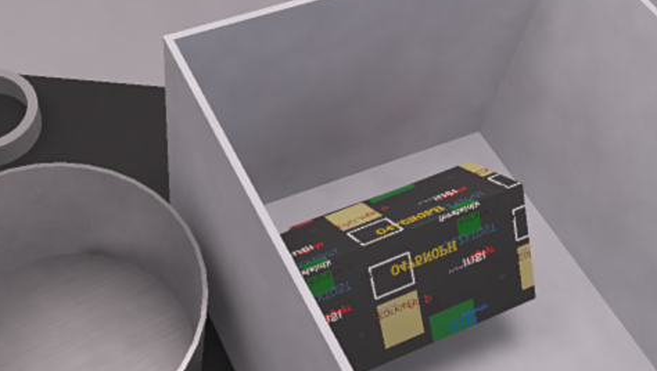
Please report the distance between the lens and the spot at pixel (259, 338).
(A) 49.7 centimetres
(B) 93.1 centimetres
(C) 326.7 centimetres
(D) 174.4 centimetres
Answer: A
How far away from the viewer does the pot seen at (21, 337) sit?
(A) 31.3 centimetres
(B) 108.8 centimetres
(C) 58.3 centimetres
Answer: C
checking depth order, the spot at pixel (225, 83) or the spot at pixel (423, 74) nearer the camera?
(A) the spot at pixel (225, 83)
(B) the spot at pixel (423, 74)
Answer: A
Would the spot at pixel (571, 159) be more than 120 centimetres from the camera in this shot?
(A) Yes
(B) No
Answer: B
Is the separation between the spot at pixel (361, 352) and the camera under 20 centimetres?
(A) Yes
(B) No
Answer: B
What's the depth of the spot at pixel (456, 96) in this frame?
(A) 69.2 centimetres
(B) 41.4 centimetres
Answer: A
